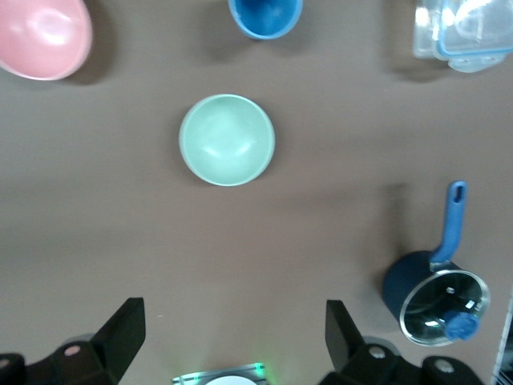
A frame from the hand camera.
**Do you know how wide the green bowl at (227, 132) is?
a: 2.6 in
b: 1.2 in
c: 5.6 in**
c

